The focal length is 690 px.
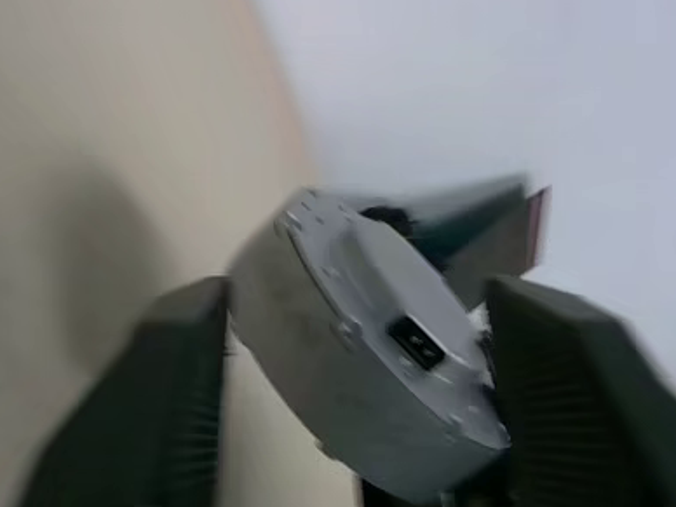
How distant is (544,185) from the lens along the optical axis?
2.657 feet

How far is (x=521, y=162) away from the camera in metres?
0.791

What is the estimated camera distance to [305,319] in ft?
0.347

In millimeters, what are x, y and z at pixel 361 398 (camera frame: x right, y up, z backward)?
(3, -21, -103)

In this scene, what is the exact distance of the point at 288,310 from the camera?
0.108 m

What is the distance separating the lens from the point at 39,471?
0.212ft

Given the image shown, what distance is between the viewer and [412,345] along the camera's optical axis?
107 millimetres

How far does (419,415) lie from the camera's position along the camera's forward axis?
102 mm

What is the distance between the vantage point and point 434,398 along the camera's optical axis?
103mm

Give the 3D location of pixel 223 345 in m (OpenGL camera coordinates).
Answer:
(-0.015, -0.012, -0.091)

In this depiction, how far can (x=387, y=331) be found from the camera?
0.106 metres
